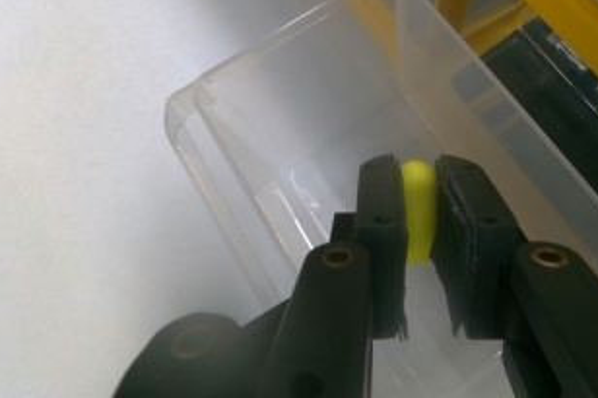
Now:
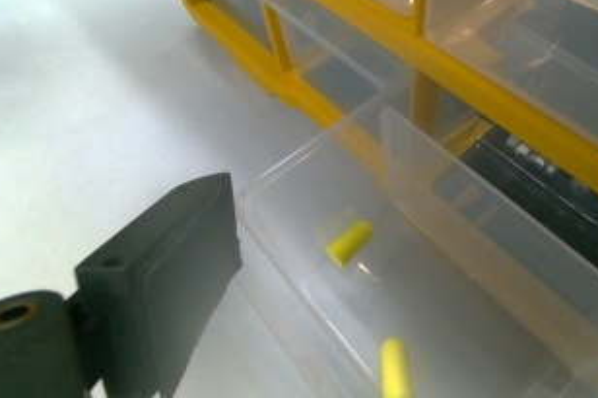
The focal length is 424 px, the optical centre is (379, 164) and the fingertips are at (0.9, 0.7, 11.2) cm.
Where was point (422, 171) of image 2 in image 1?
[441, 62]
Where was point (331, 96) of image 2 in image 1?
out of view
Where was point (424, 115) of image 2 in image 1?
out of view
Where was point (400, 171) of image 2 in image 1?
[416, 58]
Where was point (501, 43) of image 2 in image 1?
out of view
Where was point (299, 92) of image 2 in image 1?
out of view
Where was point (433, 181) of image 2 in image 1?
[453, 75]
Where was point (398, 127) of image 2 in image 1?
[417, 7]
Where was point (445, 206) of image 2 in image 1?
[462, 106]
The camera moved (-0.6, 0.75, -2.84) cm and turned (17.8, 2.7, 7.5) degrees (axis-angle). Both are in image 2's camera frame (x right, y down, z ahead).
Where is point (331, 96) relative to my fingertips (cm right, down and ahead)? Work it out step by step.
In image 1: out of view, so can't triangulate
Depth ≈ 25.8 cm
Right of the camera = (x − centre x) × depth ÷ focal length = (331 − 379) × 25.8 ÷ 424 = -2.9 cm
Down from the camera = (y − centre y) × depth ÷ focal length = (96 − 164) × 25.8 ÷ 424 = -4.1 cm
Offset = (right, down, depth) − fingertips = (-2.9, -4.1, 25.8) − (0.9, 0.7, 11.2) = (-3.8, -4.8, 14.6) cm
Between the fingers? no
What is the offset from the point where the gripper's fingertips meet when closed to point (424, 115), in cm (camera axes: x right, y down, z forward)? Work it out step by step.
In image 1: out of view, so can't triangulate
Depth ≈ 18.9 cm
Right of the camera = (x − centre x) × depth ÷ focal length = (424 − 379) × 18.9 ÷ 424 = 2.0 cm
Down from the camera = (y − centre y) × depth ÷ focal length = (115 − 164) × 18.9 ÷ 424 = -2.2 cm
Offset = (right, down, depth) − fingertips = (2.0, -2.2, 18.9) − (0.9, 0.7, 11.2) = (1.1, -2.9, 7.7) cm
Between the fingers? no
